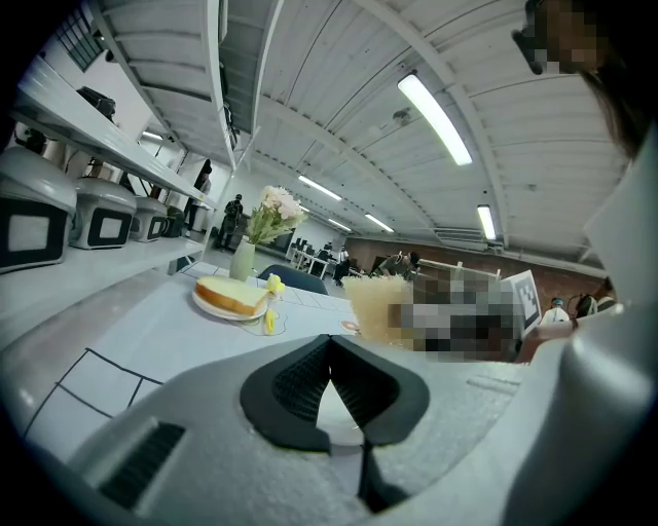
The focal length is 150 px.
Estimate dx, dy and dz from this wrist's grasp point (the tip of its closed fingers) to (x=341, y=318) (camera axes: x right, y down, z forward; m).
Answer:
(0.033, 0.133, 0.363)

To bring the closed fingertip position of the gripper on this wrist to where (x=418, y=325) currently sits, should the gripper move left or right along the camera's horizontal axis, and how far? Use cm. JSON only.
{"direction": "right", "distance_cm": 7.2}

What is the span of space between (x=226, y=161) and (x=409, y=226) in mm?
4914

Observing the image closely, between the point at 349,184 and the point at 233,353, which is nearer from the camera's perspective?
the point at 233,353

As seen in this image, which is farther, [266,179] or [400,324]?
[266,179]

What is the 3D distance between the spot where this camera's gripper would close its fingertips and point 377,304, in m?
0.05

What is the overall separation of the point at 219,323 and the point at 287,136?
11.679 feet

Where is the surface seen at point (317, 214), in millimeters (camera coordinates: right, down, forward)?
(-382, -1486, 4881)

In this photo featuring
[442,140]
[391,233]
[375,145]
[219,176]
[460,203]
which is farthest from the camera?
[391,233]

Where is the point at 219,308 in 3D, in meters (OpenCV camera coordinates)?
(-0.190, 0.085, 0.231)

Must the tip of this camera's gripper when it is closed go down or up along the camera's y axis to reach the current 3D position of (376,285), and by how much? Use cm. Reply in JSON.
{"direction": "up", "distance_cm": 2.9}

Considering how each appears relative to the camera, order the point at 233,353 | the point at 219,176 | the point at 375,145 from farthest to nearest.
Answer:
the point at 219,176
the point at 375,145
the point at 233,353

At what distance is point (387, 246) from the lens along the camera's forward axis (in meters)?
5.01

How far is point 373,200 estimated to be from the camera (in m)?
4.04

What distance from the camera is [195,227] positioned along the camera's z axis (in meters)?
3.39

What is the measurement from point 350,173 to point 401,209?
169.5 centimetres

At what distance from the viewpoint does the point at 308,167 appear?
3566mm

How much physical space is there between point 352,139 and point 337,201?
7.773 ft

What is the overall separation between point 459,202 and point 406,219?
1.75m

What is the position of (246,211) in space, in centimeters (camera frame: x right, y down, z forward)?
(-240.7, -143.2, 410.5)

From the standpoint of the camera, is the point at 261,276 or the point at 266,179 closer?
the point at 261,276

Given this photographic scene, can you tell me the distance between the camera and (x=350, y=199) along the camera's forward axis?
4.54m

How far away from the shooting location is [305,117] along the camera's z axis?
2.00 meters

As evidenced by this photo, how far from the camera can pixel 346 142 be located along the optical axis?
7.699 ft

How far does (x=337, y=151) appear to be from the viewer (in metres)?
2.41

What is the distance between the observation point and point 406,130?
5.456 feet

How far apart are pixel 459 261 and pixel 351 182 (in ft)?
11.77
